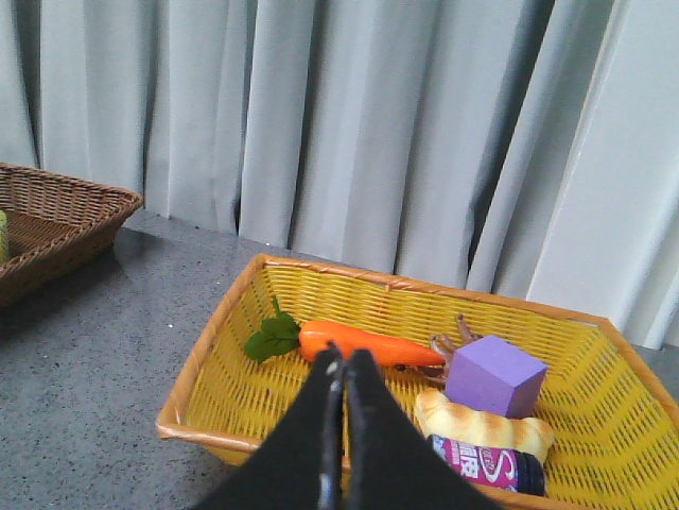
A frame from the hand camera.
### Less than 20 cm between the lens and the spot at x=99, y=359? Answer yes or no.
No

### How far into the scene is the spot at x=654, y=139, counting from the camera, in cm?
60.0 cm

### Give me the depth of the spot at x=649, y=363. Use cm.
63.8 cm

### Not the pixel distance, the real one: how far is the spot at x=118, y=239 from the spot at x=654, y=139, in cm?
67.5 cm

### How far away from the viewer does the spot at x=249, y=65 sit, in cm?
70.3 cm

